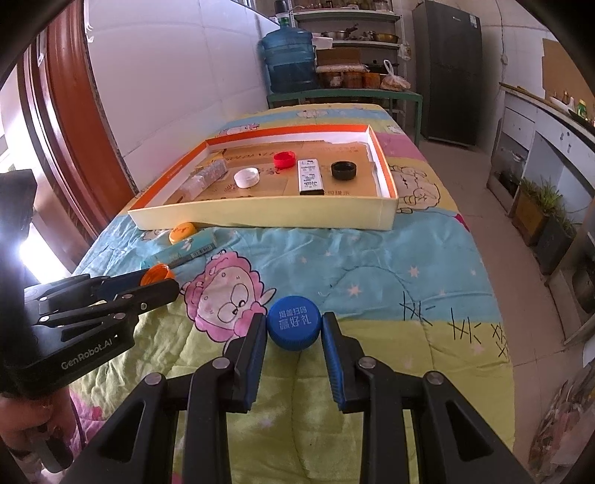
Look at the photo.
(1) Is the cartoon quilt seen at 372,268 out past 30 centimeters from the camera?
Solution: No.
(2) how much further back is the point at 128,236 compared to the point at 406,350
Solution: 12.6 centimeters.
(3) Please tell me the depth of the blue cap seen at 294,321 as seen from the camera.
Solution: 11.6 centimeters.
